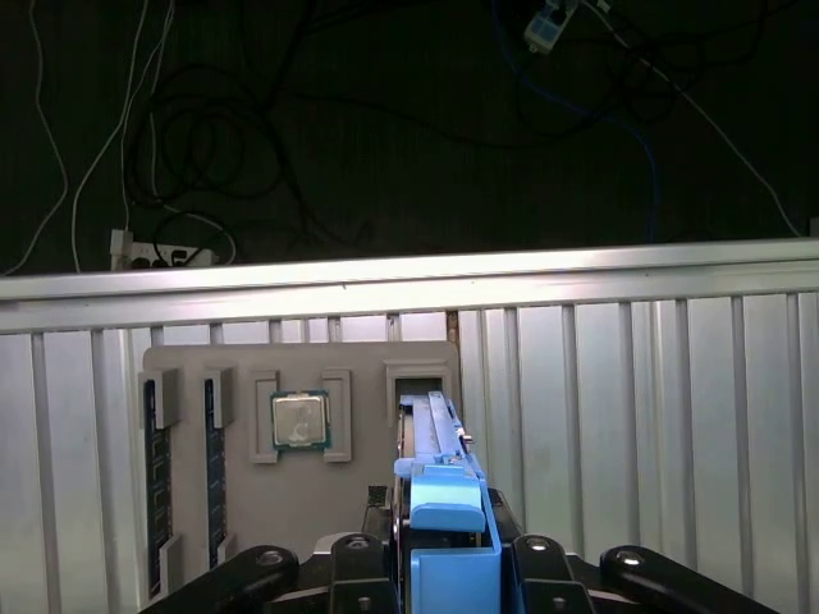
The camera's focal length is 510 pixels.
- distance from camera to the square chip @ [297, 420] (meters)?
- The camera is 0.322 m from the square chip @ [297, 420].
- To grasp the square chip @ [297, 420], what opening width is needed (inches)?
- I'd say 1.4 in.
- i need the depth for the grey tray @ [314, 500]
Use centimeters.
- That's 33.3 cm.
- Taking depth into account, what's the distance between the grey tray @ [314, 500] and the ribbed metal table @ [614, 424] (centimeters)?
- That's roughly 21.2 cm.
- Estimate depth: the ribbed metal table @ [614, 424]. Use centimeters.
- That's 35.1 cm.
